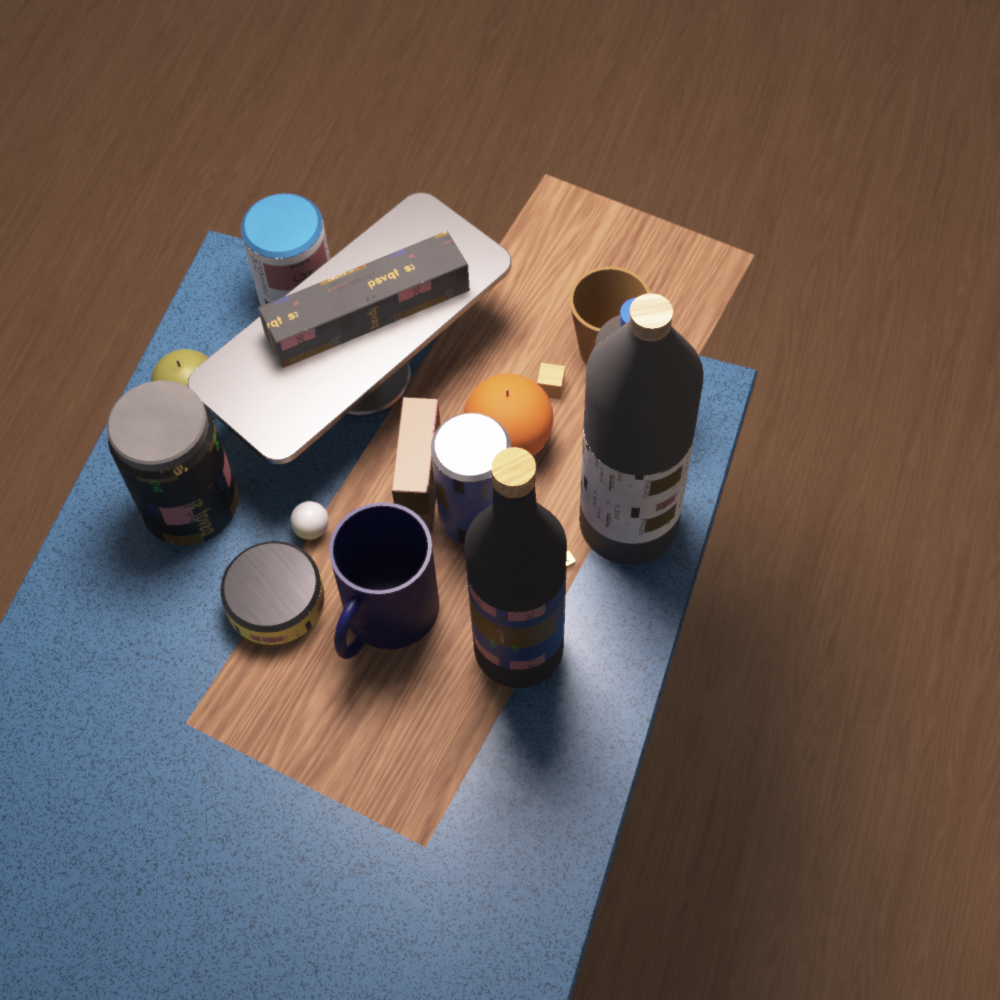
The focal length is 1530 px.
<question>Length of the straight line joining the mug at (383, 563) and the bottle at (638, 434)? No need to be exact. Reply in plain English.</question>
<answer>The distance of the mug at (383, 563) from the bottle at (638, 434) is about 0.3 m.</answer>
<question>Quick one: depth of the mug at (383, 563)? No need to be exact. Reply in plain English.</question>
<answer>The mug at (383, 563) lies at roughly 1.3 m from the camera.</answer>
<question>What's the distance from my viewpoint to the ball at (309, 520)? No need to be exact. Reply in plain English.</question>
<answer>Seen from the camera, the ball at (309, 520) lies at a depth of 1.3 m.</answer>
